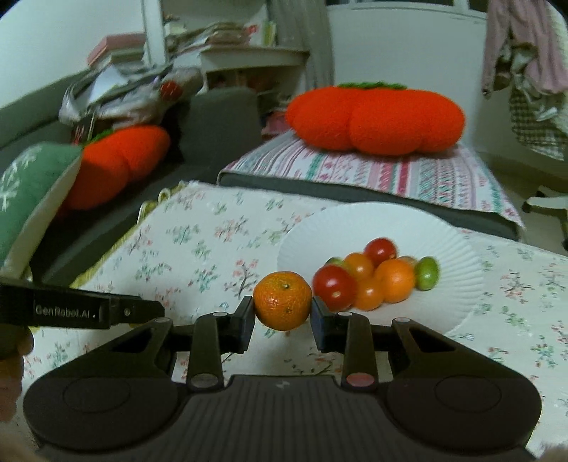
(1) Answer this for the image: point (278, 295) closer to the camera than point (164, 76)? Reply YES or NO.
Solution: YES.
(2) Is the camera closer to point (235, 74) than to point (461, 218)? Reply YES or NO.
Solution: NO.
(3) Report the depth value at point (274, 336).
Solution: The camera sees point (274, 336) at a depth of 23.1 cm.
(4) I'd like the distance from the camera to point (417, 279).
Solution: Point (417, 279) sits 22.6 cm from the camera.
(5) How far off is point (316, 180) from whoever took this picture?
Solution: From where the picture was taken, point (316, 180) is about 41.2 cm away.
